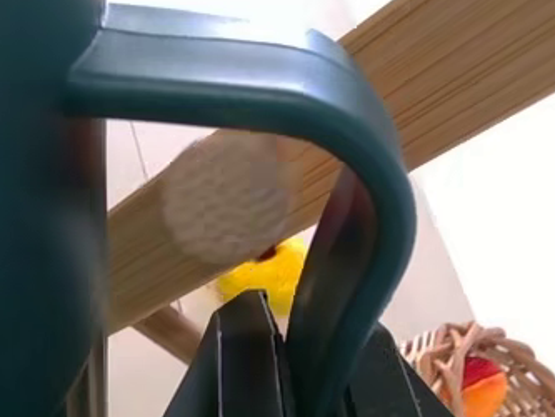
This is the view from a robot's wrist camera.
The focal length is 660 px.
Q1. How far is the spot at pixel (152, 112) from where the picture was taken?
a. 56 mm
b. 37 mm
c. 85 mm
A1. a

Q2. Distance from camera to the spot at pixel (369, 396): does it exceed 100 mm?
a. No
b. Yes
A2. a

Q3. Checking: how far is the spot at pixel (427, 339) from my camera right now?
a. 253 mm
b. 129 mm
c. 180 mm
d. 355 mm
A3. d

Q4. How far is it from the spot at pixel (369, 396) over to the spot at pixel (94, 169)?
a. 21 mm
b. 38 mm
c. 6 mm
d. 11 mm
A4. b

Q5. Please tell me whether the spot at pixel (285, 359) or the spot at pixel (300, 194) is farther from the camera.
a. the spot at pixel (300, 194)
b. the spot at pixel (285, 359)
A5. a

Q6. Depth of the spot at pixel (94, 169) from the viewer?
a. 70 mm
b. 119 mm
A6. a

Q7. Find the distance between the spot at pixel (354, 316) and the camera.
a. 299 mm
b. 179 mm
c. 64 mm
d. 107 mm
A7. c

